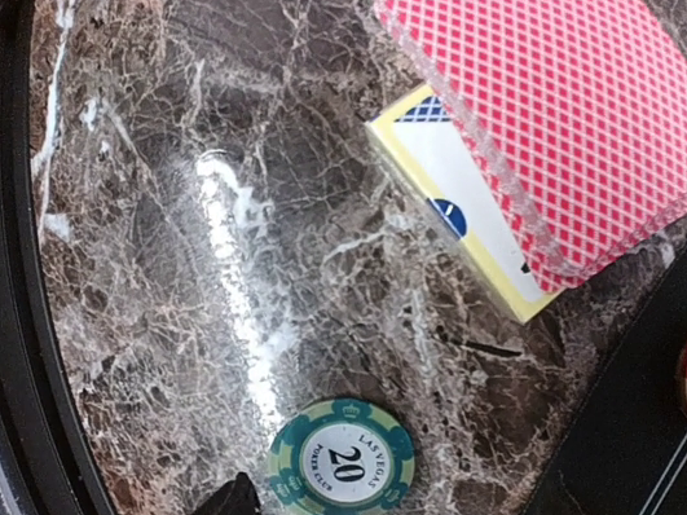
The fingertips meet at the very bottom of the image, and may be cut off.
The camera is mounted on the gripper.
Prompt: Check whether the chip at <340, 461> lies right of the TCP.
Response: No.

